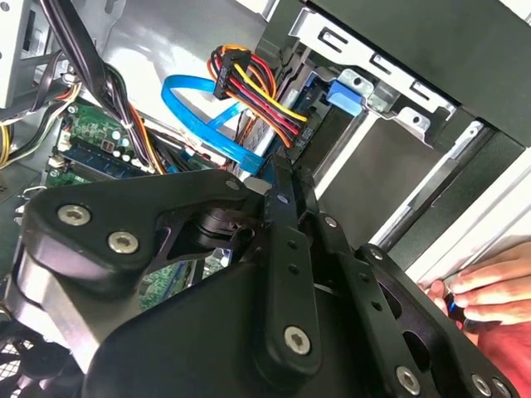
the blue carrier distance from viewpoint (cm)	15
the blue carrier size along longest axis (cm)	2
the blue carrier grip opening (cm)	1
